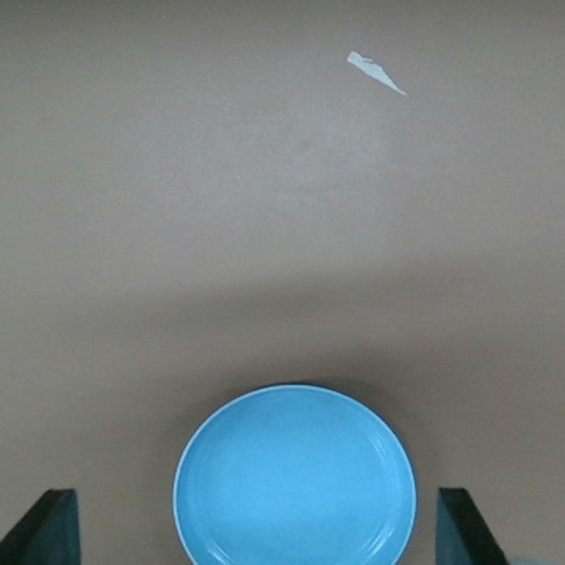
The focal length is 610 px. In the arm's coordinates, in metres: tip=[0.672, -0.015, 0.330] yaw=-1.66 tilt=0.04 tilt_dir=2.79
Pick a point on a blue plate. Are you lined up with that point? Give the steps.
Blue plate: at (295, 481)
Where the gripper would land: (290, 294)
Error right in the image ≈ 0.001 m
Error up in the image ≈ -0.160 m
Image right, in the arm's axes = (cos(yaw), sin(yaw)) = (cos(-1.66), sin(-1.66)) = (-0.089, -0.996)
Image up, in the arm's axes = (-sin(yaw), cos(yaw)) = (0.996, -0.089)
Move = error right × image right + error up × image up = 0.001 × (-0.089, -0.996) + (-0.160) × (0.996, -0.089) = (-0.159, 0.013) m
Goal = tip + move = (0.672, -0.015) + (-0.159, 0.013) = (0.513, -0.002) m
Distance to move = √((-0.159)² + 0.013²) = 0.160 m
Lined up (within 0.02 m)? 0.160 ≥ 0.02, so no
